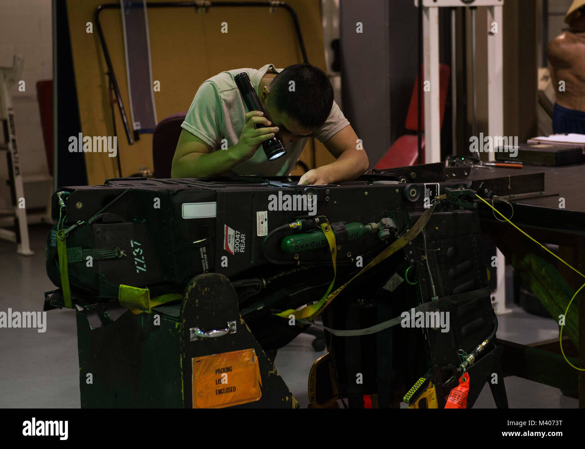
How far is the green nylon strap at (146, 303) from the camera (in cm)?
630.8
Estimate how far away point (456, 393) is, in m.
6.601
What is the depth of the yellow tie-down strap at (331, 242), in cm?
655.1
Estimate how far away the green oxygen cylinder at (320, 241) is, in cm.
640.5
